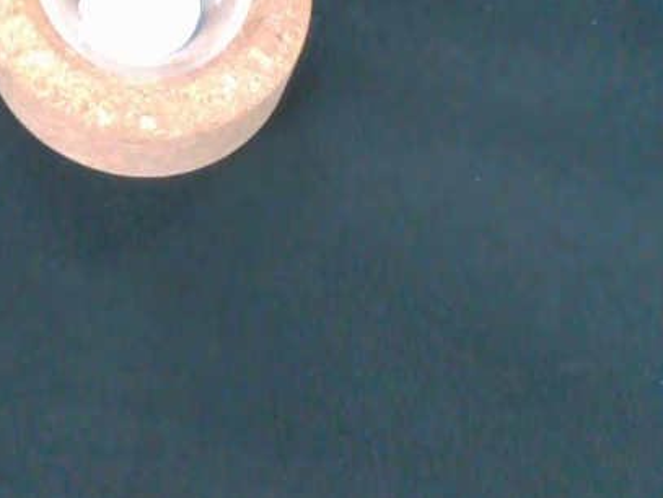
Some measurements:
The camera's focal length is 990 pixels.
(1) Estimate the distance from the camera to pixel <474, 174>.
Solution: It's 26.5 cm away.
(2) What's the camera's distance to pixel <96, 262>?
Solution: Around 23.6 cm.
(3) From the camera, how far is pixel <183, 327>?
Solution: Roughly 23.7 cm.
(4) What distance separates pixel <246, 192> from the camera?
Solution: Close to 24.9 cm.
(5) Camera-to-pixel <629, 222> range?
Solution: Maybe 27.1 cm.
(6) How far from pixel <520, 308> is pixel <246, 192>?
Solution: Estimated: 7.6 cm.
(7) Report the depth value at pixel <520, 308>.
Solution: Looks like 25.8 cm.
